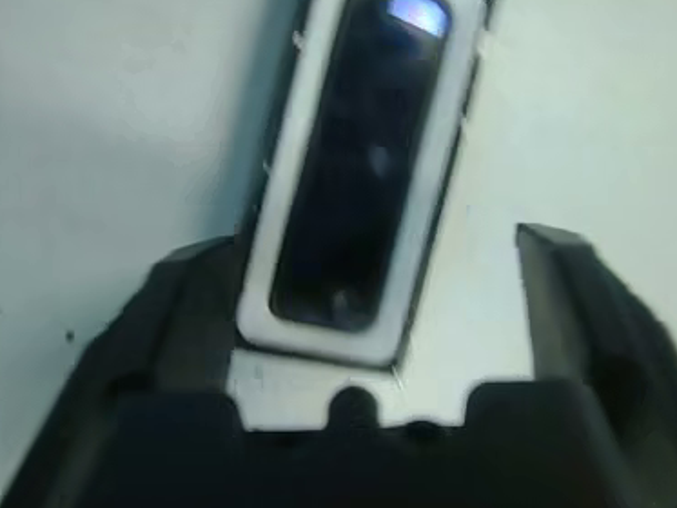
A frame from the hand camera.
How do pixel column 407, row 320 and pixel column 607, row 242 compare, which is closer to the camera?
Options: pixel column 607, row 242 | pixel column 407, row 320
pixel column 407, row 320
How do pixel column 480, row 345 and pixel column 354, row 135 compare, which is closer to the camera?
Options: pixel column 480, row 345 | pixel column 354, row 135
pixel column 354, row 135
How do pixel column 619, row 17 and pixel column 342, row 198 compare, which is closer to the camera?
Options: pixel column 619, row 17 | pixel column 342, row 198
pixel column 342, row 198
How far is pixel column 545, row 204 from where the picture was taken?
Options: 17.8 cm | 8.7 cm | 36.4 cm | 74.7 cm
17.8 cm
